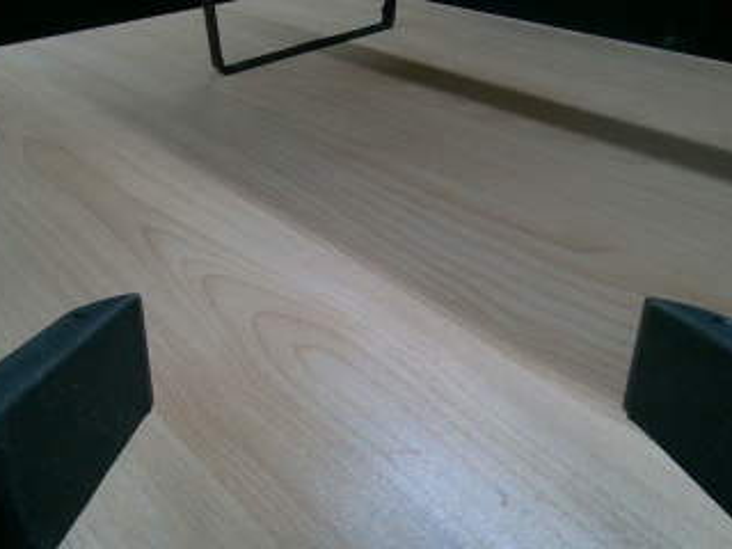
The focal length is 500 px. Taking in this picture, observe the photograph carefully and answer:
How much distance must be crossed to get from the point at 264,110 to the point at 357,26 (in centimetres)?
32.6

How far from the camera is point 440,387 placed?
8.83 inches

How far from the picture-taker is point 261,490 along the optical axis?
0.183 meters

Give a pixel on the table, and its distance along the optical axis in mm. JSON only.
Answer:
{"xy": [339, 264], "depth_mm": 288}

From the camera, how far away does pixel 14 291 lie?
0.845 ft

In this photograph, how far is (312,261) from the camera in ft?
0.950

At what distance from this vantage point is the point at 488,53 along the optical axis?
61.8cm

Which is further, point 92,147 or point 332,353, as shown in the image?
point 92,147

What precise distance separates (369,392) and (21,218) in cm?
25.7

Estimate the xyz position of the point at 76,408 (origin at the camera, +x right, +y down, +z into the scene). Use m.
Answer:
(-0.042, 0.020, 0.071)

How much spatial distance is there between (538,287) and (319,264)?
12.4cm

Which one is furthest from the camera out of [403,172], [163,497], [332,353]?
[403,172]

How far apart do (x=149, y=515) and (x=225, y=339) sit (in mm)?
86

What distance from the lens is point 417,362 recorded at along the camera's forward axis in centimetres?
23.5

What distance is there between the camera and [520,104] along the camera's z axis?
49.3cm

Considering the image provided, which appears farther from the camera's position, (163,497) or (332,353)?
(332,353)

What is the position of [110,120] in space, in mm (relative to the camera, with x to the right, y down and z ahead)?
(-227, -137, 430)

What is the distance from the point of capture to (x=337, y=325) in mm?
251
